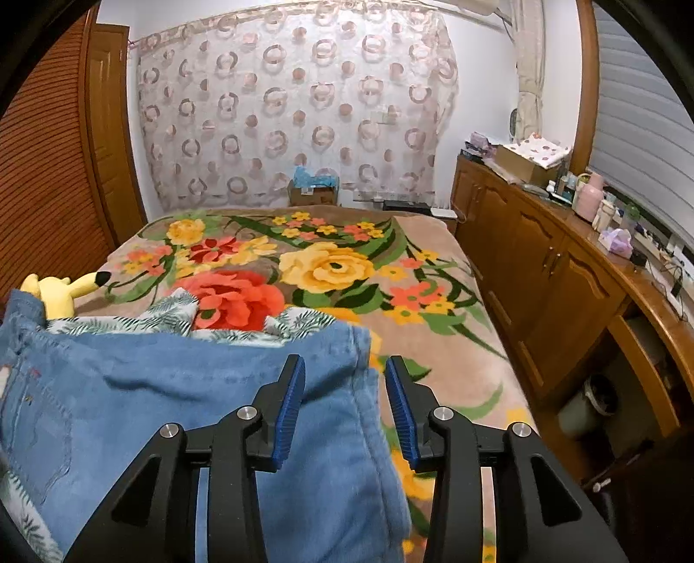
point (552, 236) rearward offset from point (226, 348): 59.3cm
lens-to-point (290, 97) distance: 132.1cm
closest to lens, point (410, 147) or point (298, 223): point (298, 223)
which nearer point (279, 239) vs point (406, 120): point (279, 239)
point (552, 236)–point (226, 348) distance: 117.1cm
point (410, 147)–point (279, 239) distance: 117.8cm
